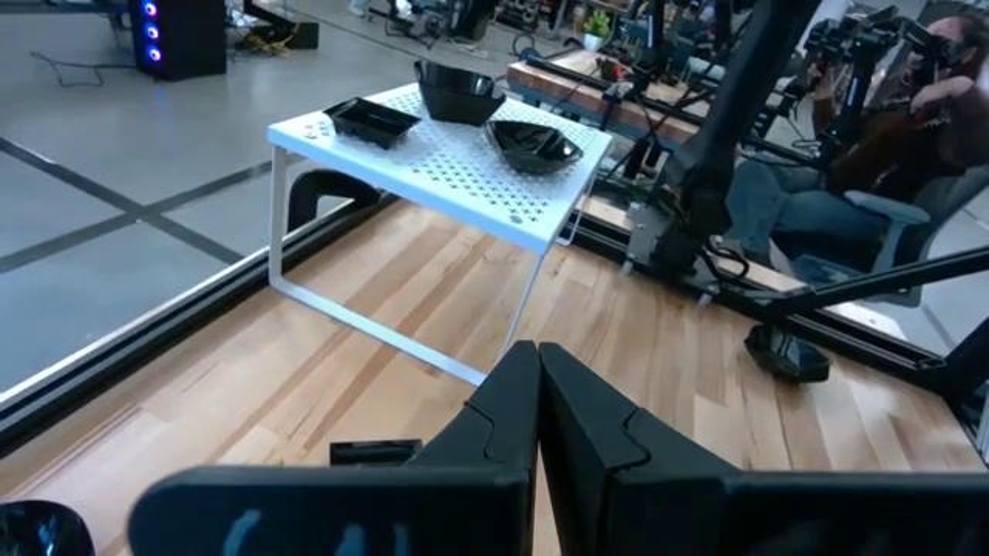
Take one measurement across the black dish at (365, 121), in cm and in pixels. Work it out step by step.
Physical span: about 6.4 cm
Edges: (329, 108), (405, 134)
Span in the image = sqrt((405 - 329)^2 + (134 - 108)^2) = 80 px
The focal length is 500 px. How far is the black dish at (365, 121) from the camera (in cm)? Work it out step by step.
Distance = focal length * physical span / span in the image = 500 * 6.4 / 80 = 40.0 cm
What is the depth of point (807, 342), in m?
0.640
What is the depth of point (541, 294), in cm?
57.2
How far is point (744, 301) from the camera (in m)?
0.650
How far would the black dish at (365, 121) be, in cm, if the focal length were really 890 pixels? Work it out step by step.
Distance = focal length * physical span / span in the image = 890 * 6.4 / 80 = 71.2 cm
